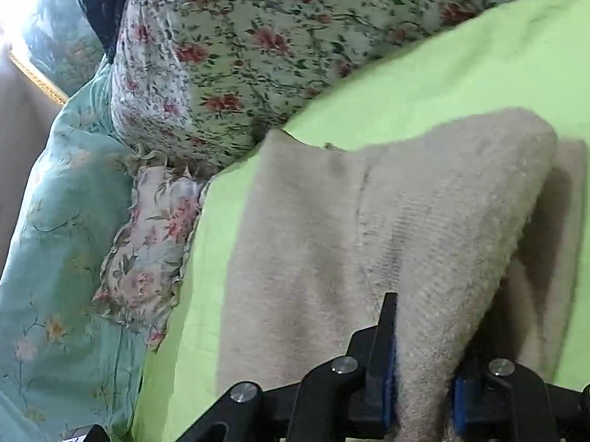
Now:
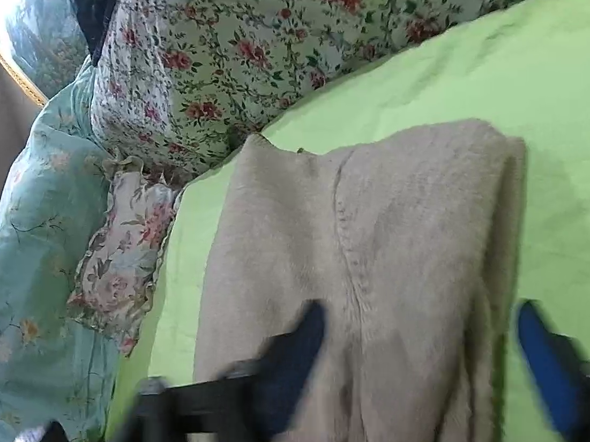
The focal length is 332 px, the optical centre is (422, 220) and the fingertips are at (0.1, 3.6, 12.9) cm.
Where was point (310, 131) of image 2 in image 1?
[337, 125]
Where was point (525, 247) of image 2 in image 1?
[584, 267]
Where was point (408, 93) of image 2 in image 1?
[445, 82]
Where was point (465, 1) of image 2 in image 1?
out of view
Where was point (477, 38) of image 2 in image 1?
[519, 20]
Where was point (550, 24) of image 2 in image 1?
out of view
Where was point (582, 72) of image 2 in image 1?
out of view
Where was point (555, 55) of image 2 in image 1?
out of view
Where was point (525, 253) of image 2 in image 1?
[584, 274]
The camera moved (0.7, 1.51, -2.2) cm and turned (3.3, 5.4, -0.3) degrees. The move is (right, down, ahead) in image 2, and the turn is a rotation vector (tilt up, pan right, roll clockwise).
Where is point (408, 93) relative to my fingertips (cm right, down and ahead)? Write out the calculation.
In image 1: (445, 82)
Lens distortion: too large to triangulate
Estimated depth ~ 26.4 cm
Right of the camera ~ -1.2 cm
Down from the camera ~ -10.6 cm
From the fingertips = (right, down, depth) - fingertips = (-1.2, -10.6, 26.4) - (0.1, 3.6, 12.9) = (-1.3, -14.2, 13.5) cm
Would the fingertips close on that exact spot? no
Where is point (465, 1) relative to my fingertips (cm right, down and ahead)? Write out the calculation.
In image 1: out of view, so can't triangulate
Estimated depth ~ 25.0 cm
Right of the camera ~ 3.9 cm
Down from the camera ~ -19.7 cm
From the fingertips = (right, down, depth) - fingertips = (3.9, -19.7, 25.0) - (0.1, 3.6, 12.9) = (3.8, -23.3, 12.1) cm
Would the fingertips close on that exact spot? no
